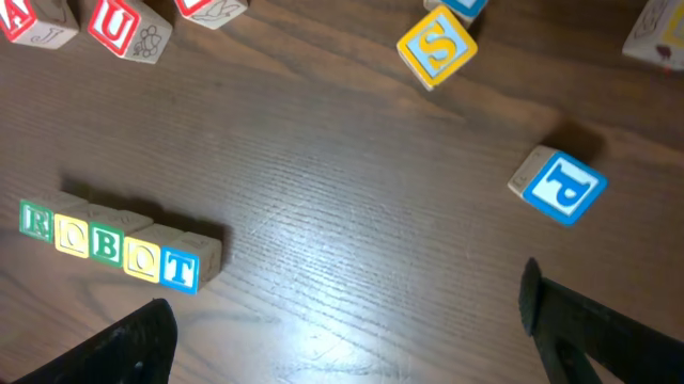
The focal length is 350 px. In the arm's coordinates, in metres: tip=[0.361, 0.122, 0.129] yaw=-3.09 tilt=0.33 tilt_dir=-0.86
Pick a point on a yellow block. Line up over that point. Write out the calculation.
Yellow block: at (70, 227)
Going straight down, the gripper lands at: (383, 209)
Gap right in the image ≈ -0.225 m
Gap up in the image ≈ -0.019 m
Image right, in the arm's axes = (cos(yaw), sin(yaw)) = (cos(-3.09), sin(-3.09)) = (-0.999, -0.052)
Image up, in the arm's axes = (-sin(yaw), cos(yaw)) = (0.052, -0.999)
Move = gap right × image right + gap up × image up = -0.225 × (-0.999, -0.052) + (-0.019) × (0.052, -0.999) = (0.224, 0.031) m
New position = tip + move = (0.361, 0.122) + (0.224, 0.031) = (0.585, 0.153) m
Length of the move = √(0.224² + 0.031²) = 0.226 m
Lined up before moving (within 0.02 m)? 0.226 ≥ 0.02, so no
